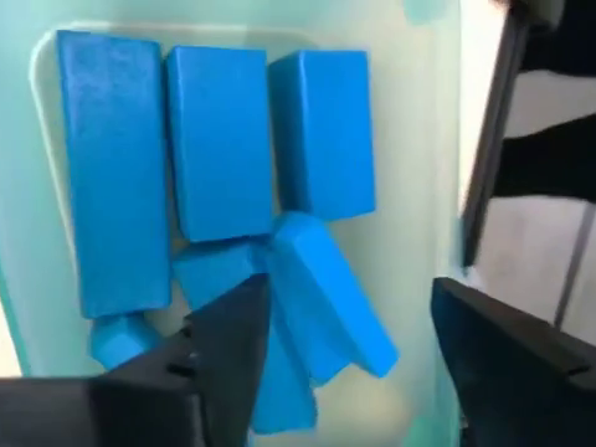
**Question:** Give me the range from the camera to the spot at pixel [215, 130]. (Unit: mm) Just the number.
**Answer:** 132

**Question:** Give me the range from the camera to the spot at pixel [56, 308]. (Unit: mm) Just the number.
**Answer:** 147

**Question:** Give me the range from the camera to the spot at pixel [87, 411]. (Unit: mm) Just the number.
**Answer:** 35

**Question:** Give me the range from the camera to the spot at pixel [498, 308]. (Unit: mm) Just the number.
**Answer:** 83

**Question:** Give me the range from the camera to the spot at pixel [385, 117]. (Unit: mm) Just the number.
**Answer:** 190

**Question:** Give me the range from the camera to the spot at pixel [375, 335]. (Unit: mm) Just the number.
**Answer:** 155

